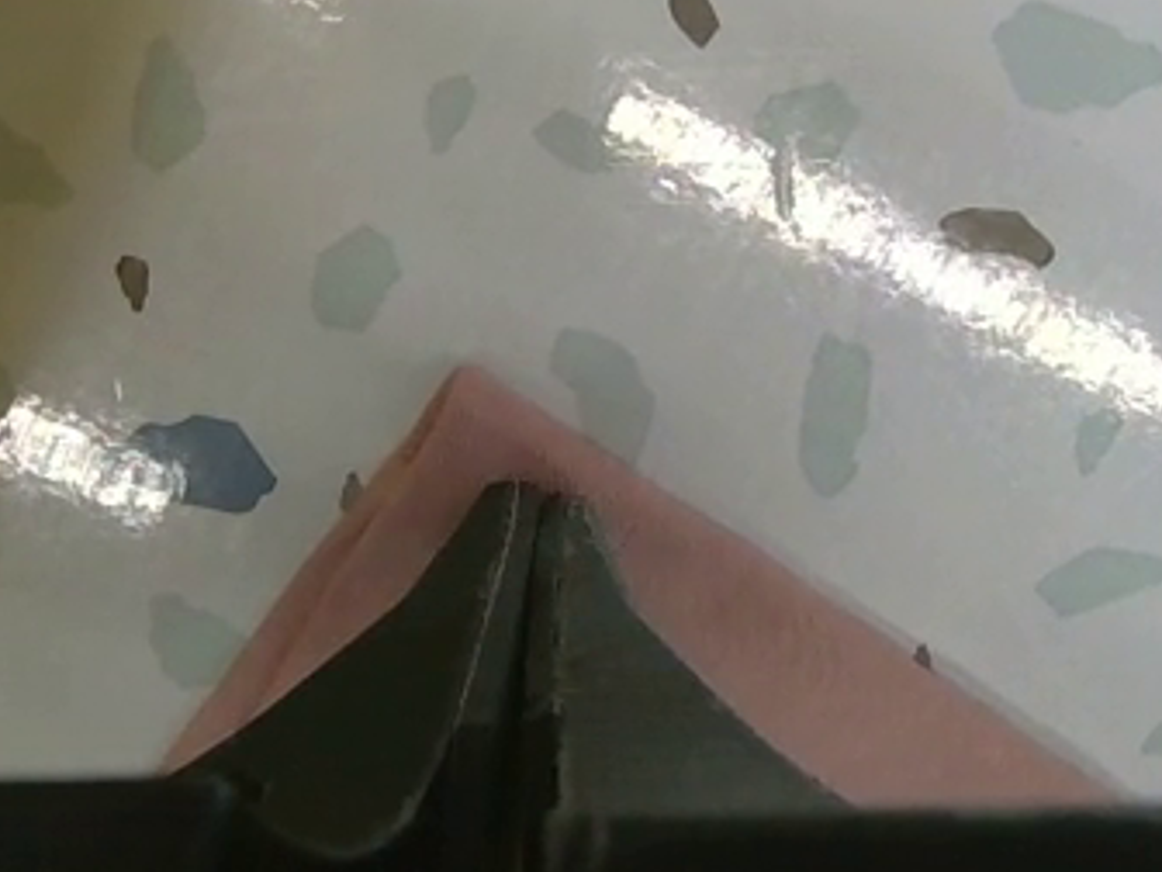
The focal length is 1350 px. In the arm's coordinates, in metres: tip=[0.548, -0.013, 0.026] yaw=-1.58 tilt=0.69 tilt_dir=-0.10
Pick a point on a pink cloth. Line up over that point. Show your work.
Pink cloth: pixel (817, 679)
Spot straight below the gripper: (536, 491)
Error right in the image: about 0.034 m
Error up in the image: about -0.025 m
Image right, in the arm's axes = (cos(yaw), sin(yaw)) = (cos(-1.58), sin(-1.58)) = (-0.009, -1.000)
Image up, in the arm's axes = (-sin(yaw), cos(yaw)) = (1.000, -0.009)
Move = error right * image right + error up * image up = 0.034 * (-0.009, -1.000) + (-0.025) * (1.000, -0.009) = (-0.025, -0.034) m
Target = tip + move = (0.548, -0.013) + (-0.025, -0.034) = (0.523, -0.047) m
Length of the move = sqrt((-0.025)^2 + (-0.034)^2) = 0.042 m
Already lined up (within 0.02 m)? 0.042 >= 0.02, so no
